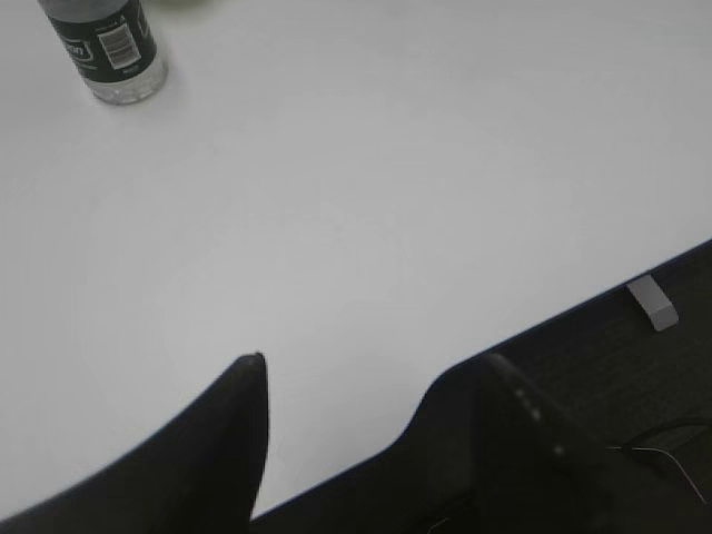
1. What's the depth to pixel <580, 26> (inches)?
approx. 18.3 in
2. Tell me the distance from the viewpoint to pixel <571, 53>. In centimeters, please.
approx. 45.1 cm
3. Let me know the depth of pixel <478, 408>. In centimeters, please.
approx. 11.0 cm
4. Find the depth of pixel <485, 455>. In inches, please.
approx. 4.2 in
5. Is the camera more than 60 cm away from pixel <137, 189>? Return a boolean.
false
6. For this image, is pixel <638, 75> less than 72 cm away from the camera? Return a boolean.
true
